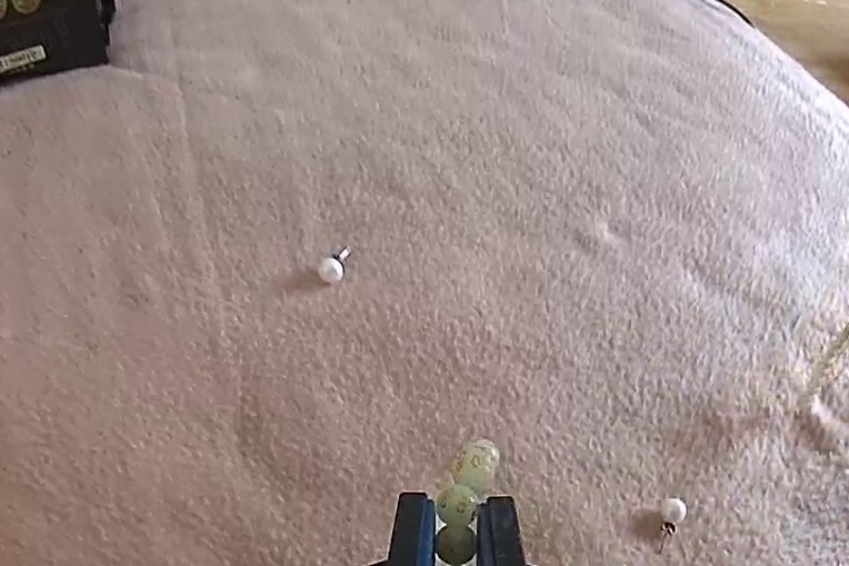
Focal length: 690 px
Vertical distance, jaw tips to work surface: 6 centimeters
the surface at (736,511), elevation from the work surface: 0 centimeters
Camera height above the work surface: 19 centimeters
